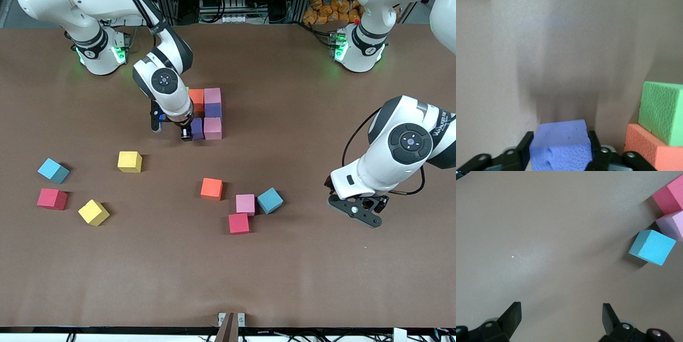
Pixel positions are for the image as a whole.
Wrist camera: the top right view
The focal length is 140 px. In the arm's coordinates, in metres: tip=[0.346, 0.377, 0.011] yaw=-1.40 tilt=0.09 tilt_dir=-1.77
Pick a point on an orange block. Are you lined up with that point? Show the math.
Orange block: at (644, 146)
Spot straight below the gripper: (561, 136)
Gap right in the picture: about 0.094 m
Gap up in the picture: about -0.009 m
Picture right, in the arm's axes = (cos(yaw), sin(yaw)) = (cos(-1.40), sin(-1.40)) = (0.170, -0.985)
Picture up, in the arm's axes = (-sin(yaw), cos(yaw)) = (0.985, 0.170)
Move = gap right * picture right + gap up * picture up = 0.094 * (0.170, -0.985) + (-0.009) * (0.985, 0.170) = (0.007, -0.094) m
New position = tip + move = (0.346, 0.377) + (0.007, -0.094) = (0.353, 0.283) m
Length of the move = sqrt(0.007^2 + (-0.094)^2) = 0.094 m
Lined up (within 0.02 m)? 0.094 >= 0.02, so no
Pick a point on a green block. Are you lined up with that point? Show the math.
Green block: at (663, 112)
Spot straight below the gripper: (561, 136)
Gap right in the picture: about 0.111 m
Gap up in the picture: about 0.032 m
Picture right, in the arm's axes = (cos(yaw), sin(yaw)) = (cos(-1.40), sin(-1.40)) = (0.170, -0.985)
Picture up, in the arm's axes = (-sin(yaw), cos(yaw)) = (0.985, 0.170)
Move = gap right * picture right + gap up * picture up = 0.111 * (0.170, -0.985) + 0.032 * (0.985, 0.170) = (0.050, -0.104) m
New position = tip + move = (0.346, 0.377) + (0.050, -0.104) = (0.396, 0.273) m
Length of the move = sqrt(0.050^2 + (-0.104)^2) = 0.115 m
Lined up (within 0.02 m)? 0.115 >= 0.02, so no
